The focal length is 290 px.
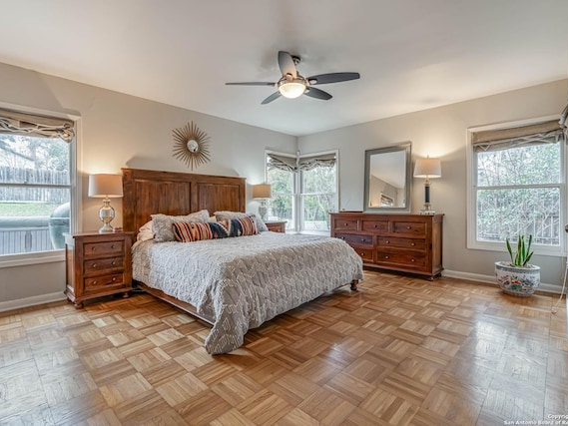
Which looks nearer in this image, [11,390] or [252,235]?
[11,390]

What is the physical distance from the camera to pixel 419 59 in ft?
9.95

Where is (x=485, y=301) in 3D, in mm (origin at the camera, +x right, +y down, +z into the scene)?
(2248, 995, 3328)

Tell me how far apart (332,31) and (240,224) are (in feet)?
8.28

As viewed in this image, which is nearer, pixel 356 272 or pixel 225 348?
pixel 225 348

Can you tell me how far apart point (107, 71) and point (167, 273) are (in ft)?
7.77

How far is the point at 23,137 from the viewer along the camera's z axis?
3.07 meters

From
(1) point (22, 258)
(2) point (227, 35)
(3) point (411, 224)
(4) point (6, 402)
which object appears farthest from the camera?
(3) point (411, 224)

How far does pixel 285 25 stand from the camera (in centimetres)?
240

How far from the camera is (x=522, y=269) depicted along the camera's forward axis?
3495 mm

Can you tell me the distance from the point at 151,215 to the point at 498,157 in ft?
16.0

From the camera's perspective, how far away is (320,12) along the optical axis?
225 centimetres

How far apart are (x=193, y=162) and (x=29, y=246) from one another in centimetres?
235

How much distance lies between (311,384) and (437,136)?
418 cm

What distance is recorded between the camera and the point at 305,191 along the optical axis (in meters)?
6.33

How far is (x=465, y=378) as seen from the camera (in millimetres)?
1882

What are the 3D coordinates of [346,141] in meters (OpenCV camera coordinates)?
(1.19, -1.38, 5.57)

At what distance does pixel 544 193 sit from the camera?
12.5 ft

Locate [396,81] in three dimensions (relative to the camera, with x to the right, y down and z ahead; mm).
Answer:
(1364, -1602, 3565)

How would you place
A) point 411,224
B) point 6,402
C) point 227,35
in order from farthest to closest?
point 411,224 > point 227,35 > point 6,402

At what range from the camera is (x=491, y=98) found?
4085 mm

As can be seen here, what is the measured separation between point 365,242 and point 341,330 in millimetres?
2442

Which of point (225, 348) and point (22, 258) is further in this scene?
point (22, 258)
